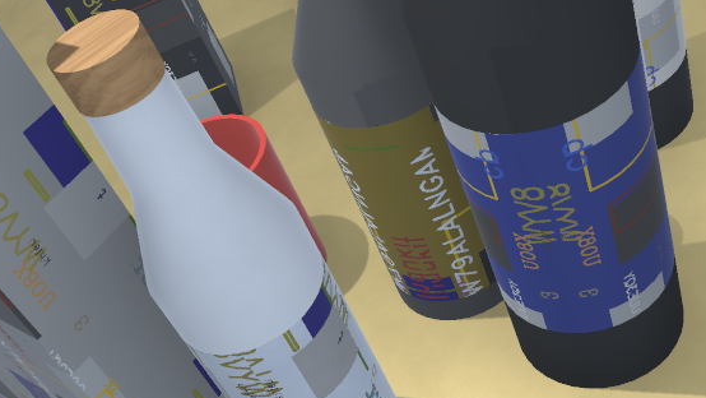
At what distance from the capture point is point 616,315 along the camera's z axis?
38.8 cm

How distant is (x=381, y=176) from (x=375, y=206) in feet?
0.072

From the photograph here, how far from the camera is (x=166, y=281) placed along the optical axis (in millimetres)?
332

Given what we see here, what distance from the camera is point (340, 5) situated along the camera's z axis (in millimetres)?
371

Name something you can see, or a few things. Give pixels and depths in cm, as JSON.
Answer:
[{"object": "bottle", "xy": [238, 276], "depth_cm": 32.7}]

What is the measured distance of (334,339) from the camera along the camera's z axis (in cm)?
36.6

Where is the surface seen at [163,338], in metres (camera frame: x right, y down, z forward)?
(-0.073, 0.054, 0.383)

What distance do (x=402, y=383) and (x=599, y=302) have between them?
11.6cm

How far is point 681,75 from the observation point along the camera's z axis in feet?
1.622

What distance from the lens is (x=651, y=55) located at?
1.548 feet

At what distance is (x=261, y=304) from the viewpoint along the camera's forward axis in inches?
13.15

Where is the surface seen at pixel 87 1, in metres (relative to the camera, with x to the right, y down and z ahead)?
(-0.156, -0.116, 0.583)

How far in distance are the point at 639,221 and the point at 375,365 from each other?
4.76 inches

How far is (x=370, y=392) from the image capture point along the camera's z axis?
1.287 feet
